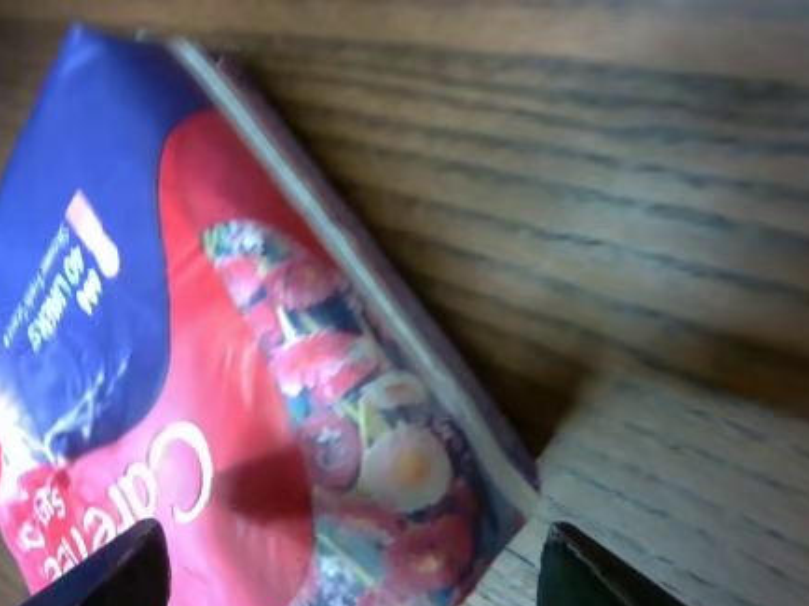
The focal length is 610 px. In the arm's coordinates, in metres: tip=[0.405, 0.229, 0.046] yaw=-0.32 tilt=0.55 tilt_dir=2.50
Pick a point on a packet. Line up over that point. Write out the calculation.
Packet: at (196, 373)
Where the gripper would land: (349, 555)
Offset right in the image ≈ -0.028 m
Offset up in the image ≈ 0.025 m
Image right, in the arm's axes = (cos(yaw), sin(yaw)) = (cos(-0.32), sin(-0.32)) = (0.949, -0.315)
Image up, in the arm's axes = (-sin(yaw), cos(yaw)) = (0.315, 0.949)
Move = offset right · image right + offset up · image up = -0.028 · (0.949, -0.315) + 0.025 · (0.315, 0.949) = (-0.019, 0.033) m
Target = tip + move = (0.405, 0.229) + (-0.019, 0.033) = (0.386, 0.262) m
Length of the move = √((-0.019)² + 0.033²) = 0.038 m
Lined up before moving (within 0.02 m)? 0.038 ≥ 0.02, so no
